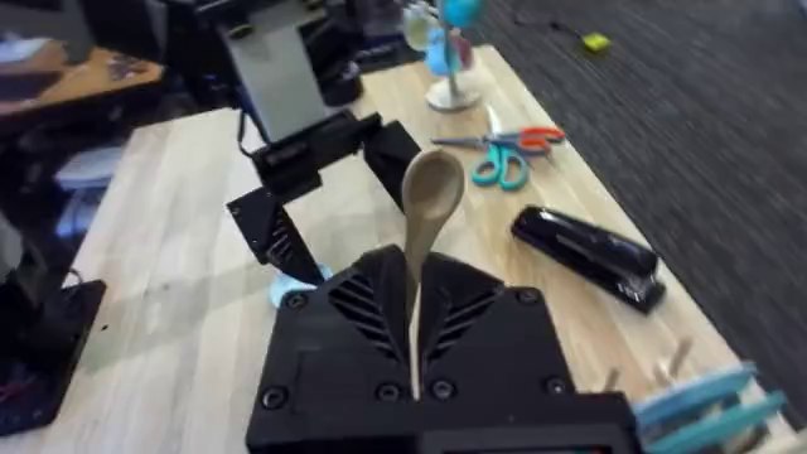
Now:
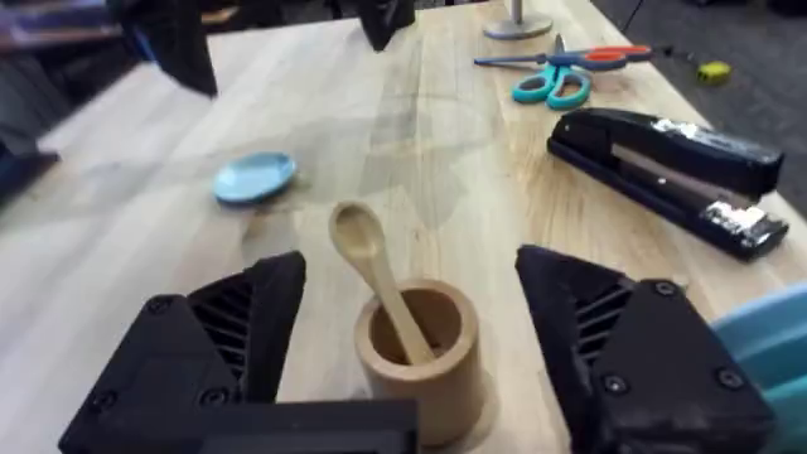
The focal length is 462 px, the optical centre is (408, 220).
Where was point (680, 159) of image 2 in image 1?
[602, 254]
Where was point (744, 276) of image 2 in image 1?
[646, 326]
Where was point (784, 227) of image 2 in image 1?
[662, 288]
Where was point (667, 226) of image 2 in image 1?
[599, 293]
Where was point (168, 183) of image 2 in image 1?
[226, 299]
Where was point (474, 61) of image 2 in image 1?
[431, 140]
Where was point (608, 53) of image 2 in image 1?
[535, 138]
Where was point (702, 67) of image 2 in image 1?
[587, 41]
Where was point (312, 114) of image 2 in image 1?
[317, 211]
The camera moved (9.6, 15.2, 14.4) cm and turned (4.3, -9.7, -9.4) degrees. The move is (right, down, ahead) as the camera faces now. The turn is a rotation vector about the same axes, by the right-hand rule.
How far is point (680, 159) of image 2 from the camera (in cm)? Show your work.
Match in image 1: (602, 254)
Lens distortion: small
Without the rotation = (602, 254) rotated by (-4.3, 9.7, 9.4) degrees = (692, 335)
Shift in y = 335 - 159 = 176 px
Pixels from centre = 335 - 220 = 115 px
Depth = (focal length * move down - pixels from centre * move ahead) / shift = (462 * 15.2 - 115 * 14.4) / 176 = (7022.4 - 1656) / 176 = 5366.4 / 176 = 30.5 cm
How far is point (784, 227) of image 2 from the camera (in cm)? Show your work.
Match in image 1: (662, 288)
Lens distortion: small
Without the rotation = (662, 288) rotated by (-4.3, 9.7, 9.4) degrees = (761, 388)
Shift in y = 388 - 227 = 161 px
Pixels from centre = 388 - 220 = 168 px
Depth = (focal length * move down - pixels from centre * move ahead) / shift = (462 * 15.2 - 168 * 14.4) / 161 = (7022.4 - 2419.2) / 161 = 4603.2 / 161 = 28.6 cm
